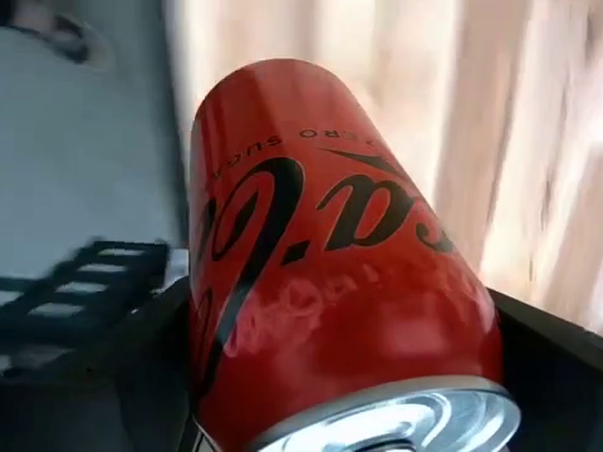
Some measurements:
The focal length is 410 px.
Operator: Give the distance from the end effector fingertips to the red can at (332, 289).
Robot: 4.1 centimeters
